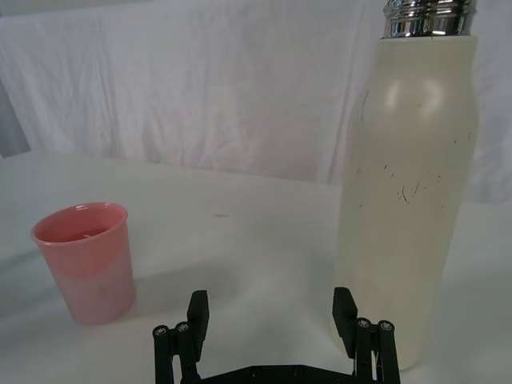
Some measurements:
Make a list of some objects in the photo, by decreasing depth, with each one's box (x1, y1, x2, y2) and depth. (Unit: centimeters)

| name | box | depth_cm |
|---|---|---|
| white curtain | [0, 0, 512, 202] | 57.4 |
| pink cup | [31, 202, 135, 325] | 22.2 |
| cream metal bottle | [335, 0, 478, 369] | 14.9 |

